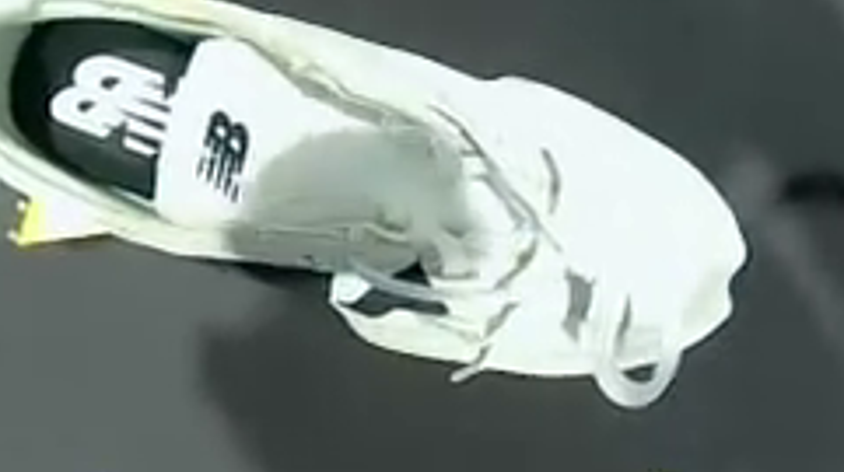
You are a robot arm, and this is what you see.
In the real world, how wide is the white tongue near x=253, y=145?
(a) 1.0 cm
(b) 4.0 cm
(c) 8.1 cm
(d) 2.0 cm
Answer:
b
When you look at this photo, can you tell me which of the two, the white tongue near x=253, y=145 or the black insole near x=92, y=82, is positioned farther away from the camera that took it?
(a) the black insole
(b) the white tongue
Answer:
a
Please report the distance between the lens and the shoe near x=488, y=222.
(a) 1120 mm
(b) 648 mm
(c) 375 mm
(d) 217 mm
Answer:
d
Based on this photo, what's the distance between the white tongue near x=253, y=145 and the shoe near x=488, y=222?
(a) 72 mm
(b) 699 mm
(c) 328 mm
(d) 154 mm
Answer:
a
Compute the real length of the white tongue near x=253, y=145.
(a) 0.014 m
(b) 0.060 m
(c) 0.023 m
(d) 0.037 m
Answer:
b
